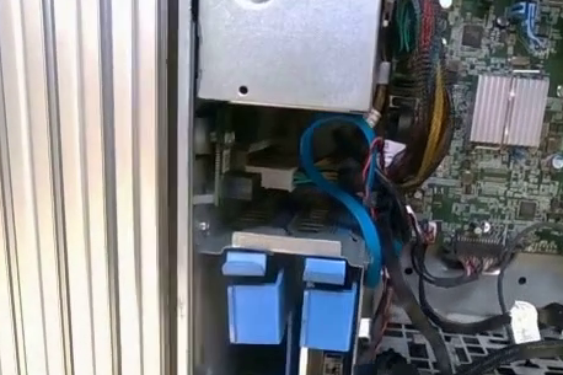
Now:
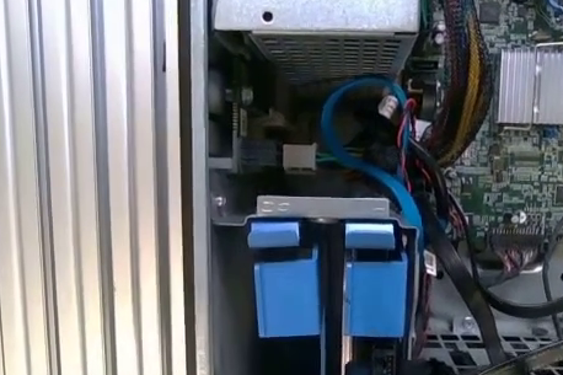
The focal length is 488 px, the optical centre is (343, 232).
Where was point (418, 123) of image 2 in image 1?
[392, 146]
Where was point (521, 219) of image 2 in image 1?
[485, 229]
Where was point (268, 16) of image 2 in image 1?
[244, 90]
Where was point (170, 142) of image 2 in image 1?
hidden
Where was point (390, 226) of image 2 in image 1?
[342, 263]
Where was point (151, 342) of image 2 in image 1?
[151, 309]
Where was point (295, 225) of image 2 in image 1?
[263, 258]
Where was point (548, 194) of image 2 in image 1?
[512, 208]
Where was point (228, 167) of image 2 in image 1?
[210, 202]
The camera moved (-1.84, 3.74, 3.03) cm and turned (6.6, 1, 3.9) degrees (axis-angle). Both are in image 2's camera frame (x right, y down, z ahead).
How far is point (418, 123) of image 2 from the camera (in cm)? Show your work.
In image 1: (392, 146)
Lens distortion: small
Corrected for the turn = (392, 146) rotated by (-6.6, -1, -3.9) degrees = (379, 200)
Disparity in y = 200 − 123 = 77 px
Pixels from centre = 200 − 232 = -32 px
Depth = (focal length × move down − pixels from centre × move ahead) ÷ disparity = (488 × 3.74 − (-32) × 3.03) ÷ 77 = (1825.12 − (-96.96)) ÷ 77 = 1922.08 ÷ 77 = 25.0 cm
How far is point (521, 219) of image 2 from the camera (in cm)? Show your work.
In image 1: (485, 229)
Lens distortion: small
Corrected for the turn = (485, 229) rotated by (-6.6, -1, -3.9) degrees = (478, 276)
Disparity in y = 276 − 219 = 57 px
Pixels from centre = 276 − 232 = 44 px
Depth = (focal length × move down − pixels from centre × move ahead) ÷ disparity = (488 × 3.74 − 44 × 3.03) ÷ 57 = (1825.12 − 133.32) ÷ 57 = 1691.8 ÷ 57 = 29.7 cm
